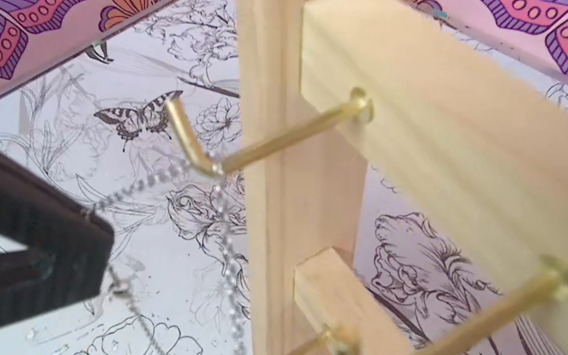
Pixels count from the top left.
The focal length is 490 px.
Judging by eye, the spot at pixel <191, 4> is 603 mm from the camera.
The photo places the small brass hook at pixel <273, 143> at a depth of 98 mm.
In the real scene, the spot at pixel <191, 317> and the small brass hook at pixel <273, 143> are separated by 275 mm, point to point.
